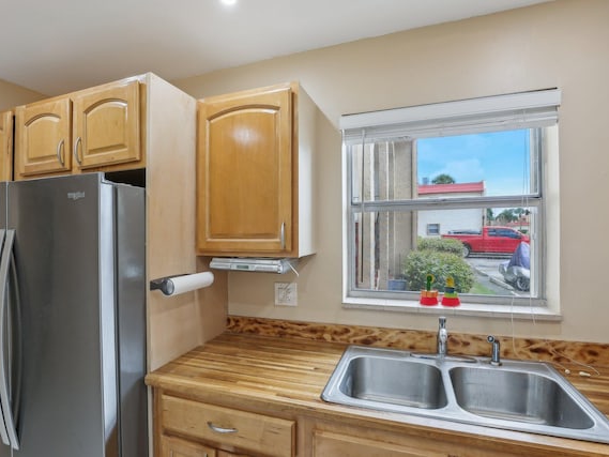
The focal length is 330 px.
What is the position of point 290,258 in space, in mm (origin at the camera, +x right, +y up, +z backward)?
(-70, -146, -1605)

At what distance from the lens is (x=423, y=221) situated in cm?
175

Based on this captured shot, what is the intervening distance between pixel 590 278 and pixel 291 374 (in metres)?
1.30

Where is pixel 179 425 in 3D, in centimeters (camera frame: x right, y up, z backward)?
(-49, -77, -127)

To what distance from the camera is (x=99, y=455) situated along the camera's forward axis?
117 centimetres

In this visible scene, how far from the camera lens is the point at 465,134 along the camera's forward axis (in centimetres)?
158

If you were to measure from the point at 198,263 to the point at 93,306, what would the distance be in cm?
53

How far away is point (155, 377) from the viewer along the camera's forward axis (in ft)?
4.30

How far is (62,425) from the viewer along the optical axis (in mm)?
1222

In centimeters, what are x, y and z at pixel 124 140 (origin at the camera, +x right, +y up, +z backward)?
(-77, 38, -139)

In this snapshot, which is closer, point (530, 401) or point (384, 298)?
point (530, 401)

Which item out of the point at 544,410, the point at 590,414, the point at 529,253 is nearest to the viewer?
the point at 590,414

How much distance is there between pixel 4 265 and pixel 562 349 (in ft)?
7.64

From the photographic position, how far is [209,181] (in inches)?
62.4

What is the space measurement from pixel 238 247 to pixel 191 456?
84 centimetres

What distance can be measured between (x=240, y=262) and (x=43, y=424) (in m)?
0.99

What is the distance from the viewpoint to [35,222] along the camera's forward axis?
1.27m

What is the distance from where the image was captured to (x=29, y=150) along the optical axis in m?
1.63

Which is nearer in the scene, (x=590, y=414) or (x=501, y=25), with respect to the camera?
(x=590, y=414)

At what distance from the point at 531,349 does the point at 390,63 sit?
1.47 m

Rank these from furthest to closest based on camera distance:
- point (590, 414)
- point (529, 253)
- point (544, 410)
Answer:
point (529, 253) → point (544, 410) → point (590, 414)

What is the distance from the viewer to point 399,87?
165cm
